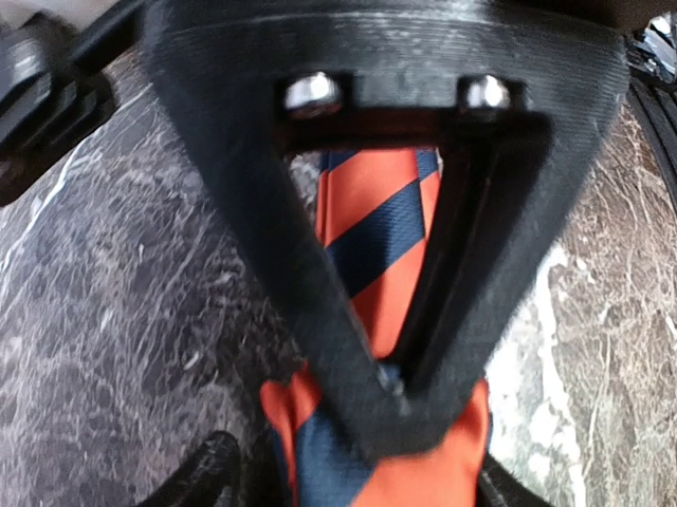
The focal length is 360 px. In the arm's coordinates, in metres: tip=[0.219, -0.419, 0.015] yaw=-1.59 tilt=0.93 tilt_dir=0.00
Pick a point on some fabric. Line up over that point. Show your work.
Fabric: at (361, 222)
Going straight down, the gripper lands at: (338, 447)
Gap right in the picture ≈ 0.009 m
Gap up in the picture ≈ 0.069 m
Picture right, in the arm's axes = (cos(yaw), sin(yaw)) = (cos(-1.59), sin(-1.59)) = (-0.019, -1.000)
Picture up, in the arm's axes = (-sin(yaw), cos(yaw)) = (1.000, -0.019)
Move = gap right · picture right + gap up · picture up = 0.009 · (-0.019, -1.000) + 0.069 · (1.000, -0.019) = (0.069, -0.010) m
Goal = tip + move = (0.219, -0.419) + (0.069, -0.010) = (0.288, -0.429) m
Length of the move = √(0.069² + (-0.010)²) = 0.070 m
Lined up before the move (within 0.02 m)? 0.070 ≥ 0.02, so no
